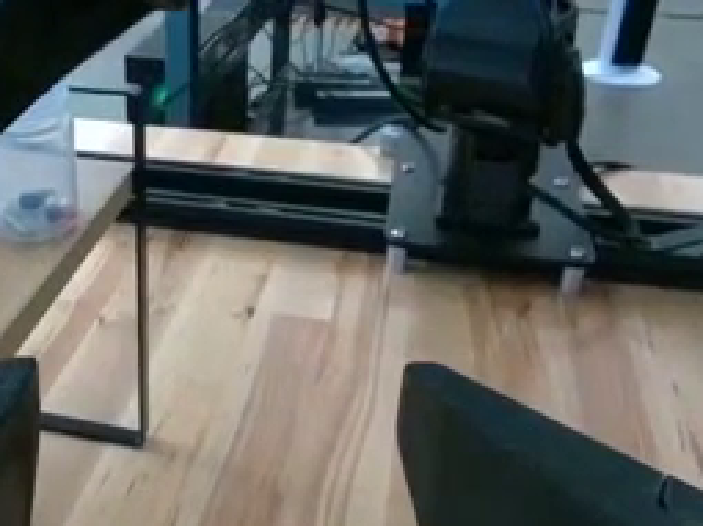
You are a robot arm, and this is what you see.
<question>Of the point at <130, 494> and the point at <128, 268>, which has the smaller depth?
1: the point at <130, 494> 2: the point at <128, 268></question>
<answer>1: the point at <130, 494></answer>
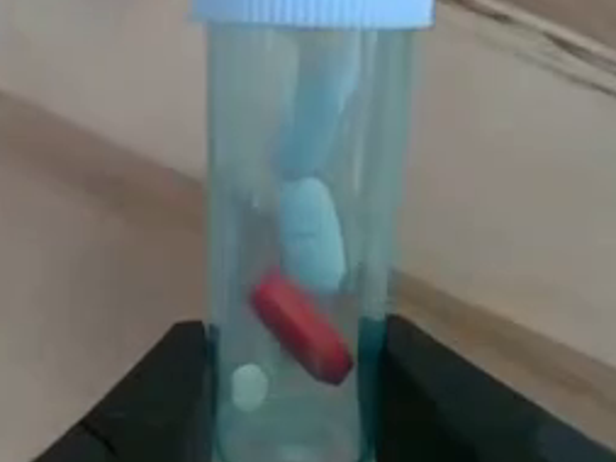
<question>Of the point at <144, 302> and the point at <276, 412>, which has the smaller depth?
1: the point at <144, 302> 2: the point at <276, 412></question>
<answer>2: the point at <276, 412></answer>
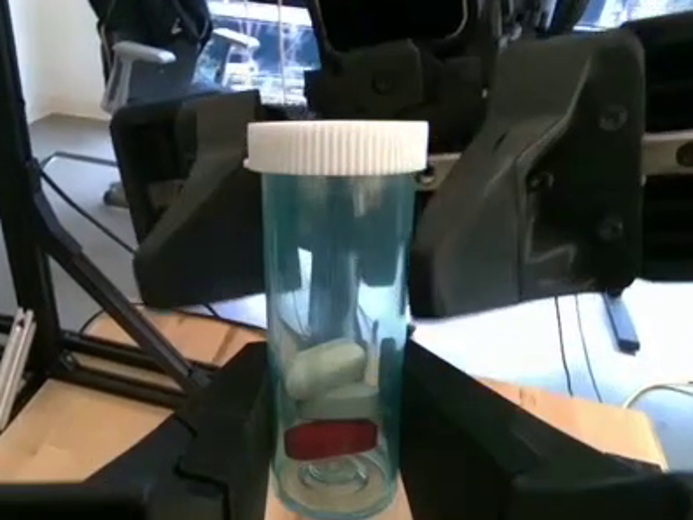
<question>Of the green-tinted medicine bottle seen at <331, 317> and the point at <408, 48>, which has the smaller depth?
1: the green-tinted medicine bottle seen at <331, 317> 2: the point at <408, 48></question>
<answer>1: the green-tinted medicine bottle seen at <331, 317></answer>
